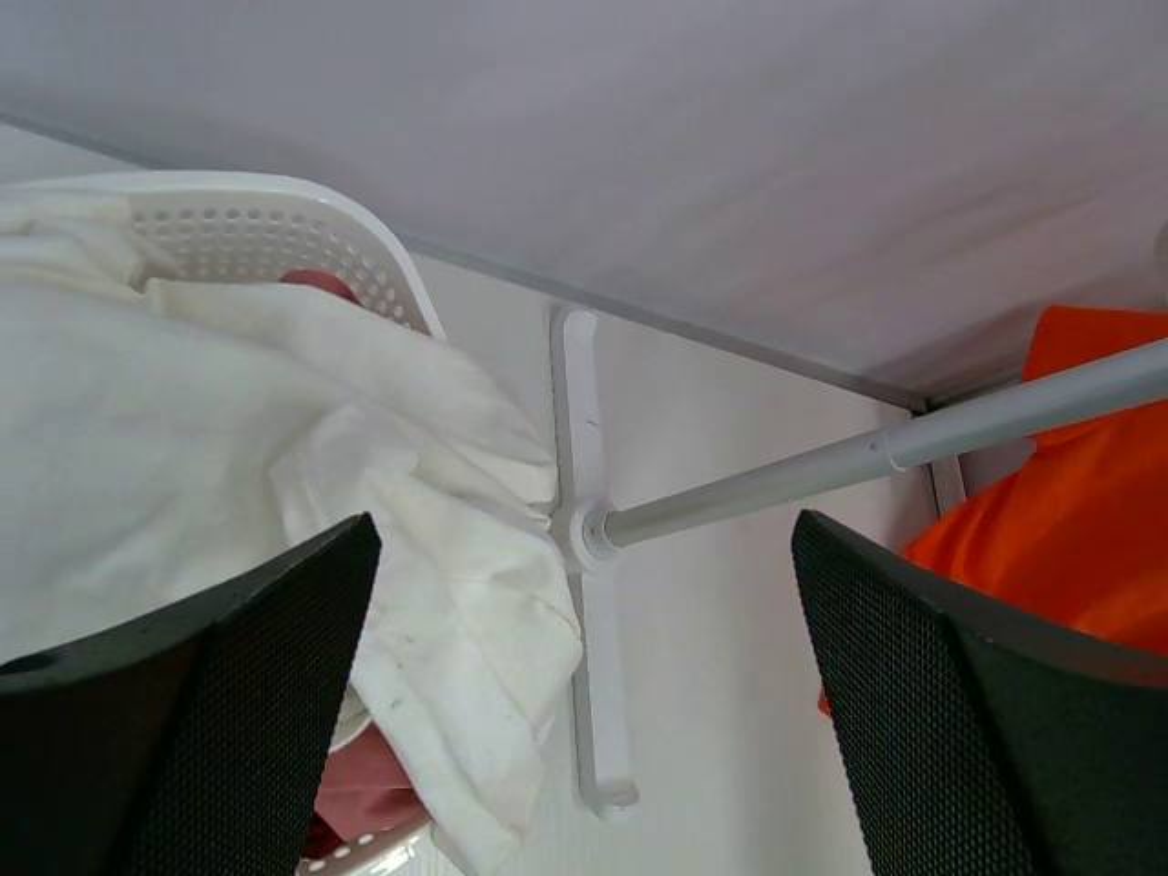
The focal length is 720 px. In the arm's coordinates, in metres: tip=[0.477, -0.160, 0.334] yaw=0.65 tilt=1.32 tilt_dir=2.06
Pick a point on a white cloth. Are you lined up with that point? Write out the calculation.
White cloth: at (219, 420)
Spot straight below the gripper: (290, 662)
Error right in the picture ≈ -0.064 m
Error up in the picture ≈ 0.084 m
Picture right, in the arm's axes = (cos(yaw), sin(yaw)) = (cos(0.65), sin(0.65)) = (0.796, 0.605)
Picture up, in the arm's axes = (-sin(yaw), cos(yaw)) = (-0.605, 0.796)
Move = error right · picture right + error up · picture up = -0.064 · (0.796, 0.605) + 0.084 · (-0.605, 0.796) = (-0.102, 0.028) m
New position = tip + move = (0.477, -0.160) + (-0.102, 0.028) = (0.375, -0.132) m
Length of the move = √((-0.102)² + 0.028²) = 0.106 m
Lined up (within 0.02 m)? 0.106 ≥ 0.02, so no
